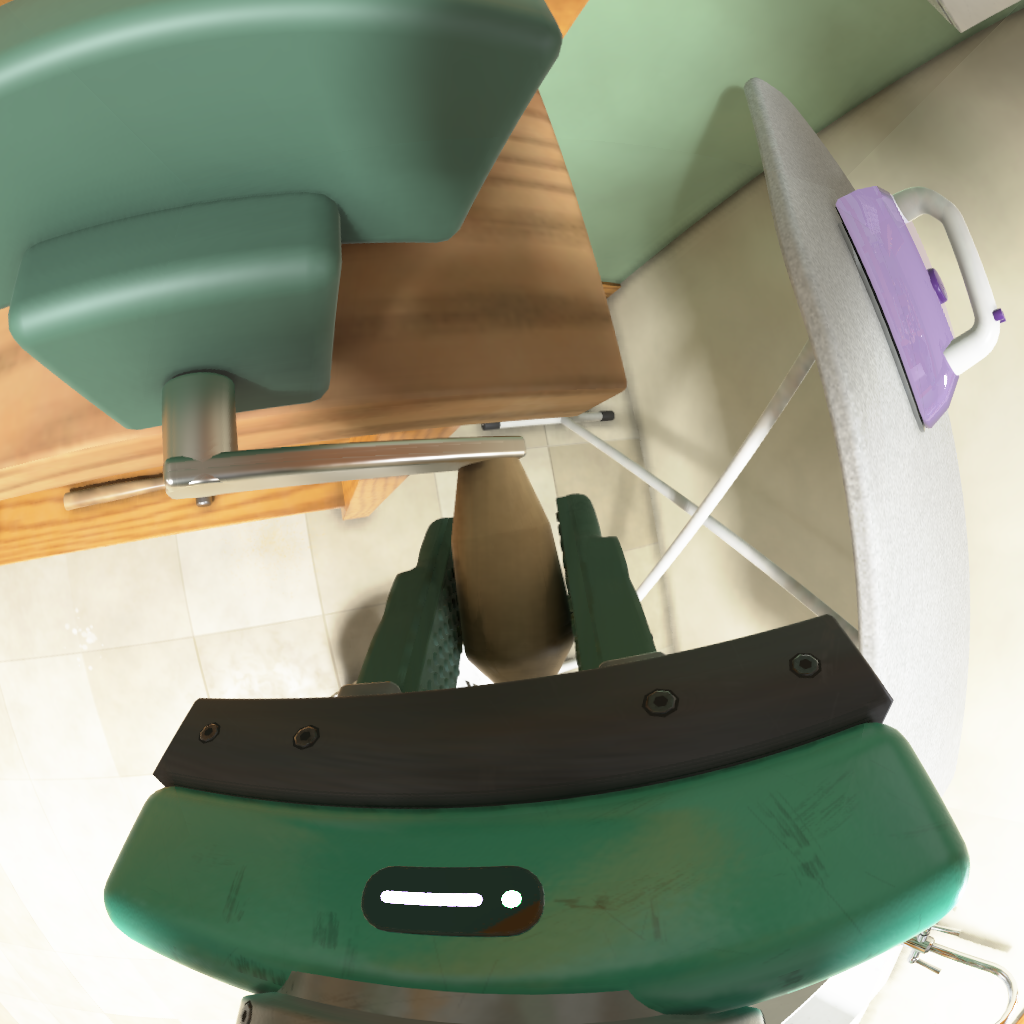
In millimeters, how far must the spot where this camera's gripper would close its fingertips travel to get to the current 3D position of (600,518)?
1121

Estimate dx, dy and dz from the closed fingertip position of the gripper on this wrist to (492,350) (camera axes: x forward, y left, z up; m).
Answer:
(0.014, 0.007, 0.066)

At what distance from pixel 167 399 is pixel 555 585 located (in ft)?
0.31

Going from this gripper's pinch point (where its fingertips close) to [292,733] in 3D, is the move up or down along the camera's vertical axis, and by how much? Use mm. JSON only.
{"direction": "down", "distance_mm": 27}

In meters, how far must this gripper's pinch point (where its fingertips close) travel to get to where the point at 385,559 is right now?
0.93

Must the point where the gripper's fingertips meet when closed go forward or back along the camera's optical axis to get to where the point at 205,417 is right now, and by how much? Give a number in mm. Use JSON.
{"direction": "back", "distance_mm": 78}

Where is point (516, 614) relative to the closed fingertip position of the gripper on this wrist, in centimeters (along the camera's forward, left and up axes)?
(-4.4, -0.1, -1.7)

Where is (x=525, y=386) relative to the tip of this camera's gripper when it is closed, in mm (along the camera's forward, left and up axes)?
(19, -5, 53)

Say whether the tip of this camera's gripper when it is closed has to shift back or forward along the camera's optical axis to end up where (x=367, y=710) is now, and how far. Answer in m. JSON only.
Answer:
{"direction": "back", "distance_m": 0.088}

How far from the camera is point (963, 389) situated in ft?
1.64

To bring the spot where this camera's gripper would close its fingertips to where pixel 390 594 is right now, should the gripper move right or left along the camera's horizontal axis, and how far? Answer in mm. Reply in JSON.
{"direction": "left", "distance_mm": 31}

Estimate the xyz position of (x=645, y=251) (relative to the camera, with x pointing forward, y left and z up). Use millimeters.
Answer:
(1083, -348, 679)

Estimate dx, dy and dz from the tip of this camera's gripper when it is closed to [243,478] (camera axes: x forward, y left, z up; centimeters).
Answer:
(-7.3, 5.0, 1.3)

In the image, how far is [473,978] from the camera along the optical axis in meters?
0.03

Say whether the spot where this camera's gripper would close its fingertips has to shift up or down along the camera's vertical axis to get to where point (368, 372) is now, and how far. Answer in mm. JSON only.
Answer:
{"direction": "up", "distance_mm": 53}

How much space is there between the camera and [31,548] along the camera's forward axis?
0.56 m

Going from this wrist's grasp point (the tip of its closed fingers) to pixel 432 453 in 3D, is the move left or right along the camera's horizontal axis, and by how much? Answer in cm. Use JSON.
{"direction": "left", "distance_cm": 1.8}

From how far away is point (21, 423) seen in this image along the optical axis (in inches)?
3.88
